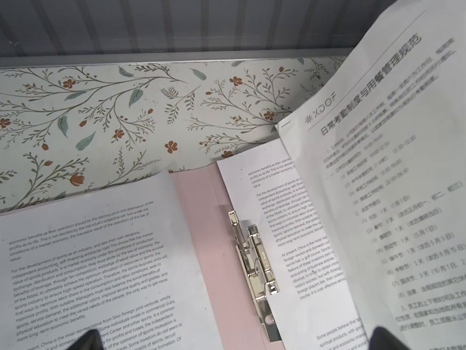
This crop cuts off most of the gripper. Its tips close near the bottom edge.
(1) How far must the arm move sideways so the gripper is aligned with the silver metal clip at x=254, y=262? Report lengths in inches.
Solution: 0.9in right, approximately.
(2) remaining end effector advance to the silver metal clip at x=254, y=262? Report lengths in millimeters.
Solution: I'd say 170mm.
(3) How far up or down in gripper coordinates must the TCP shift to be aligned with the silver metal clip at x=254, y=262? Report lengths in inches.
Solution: It's 4.4in down in the gripper's frame.
